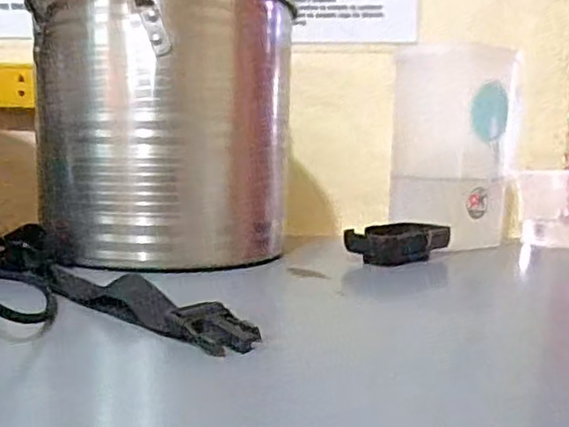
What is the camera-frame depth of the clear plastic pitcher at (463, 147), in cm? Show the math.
Edges: (459, 44), (451, 251)
Actual size across the line of sight ≈ 20.7 cm
Apparent size = √((459 - 451)² + (251 - 44)²) = 207 px
Focal length ≈ 620 px
Distance from the camera = focal length × actual size / apparent size = 620 × 20.7 / 207 = 62.0 cm
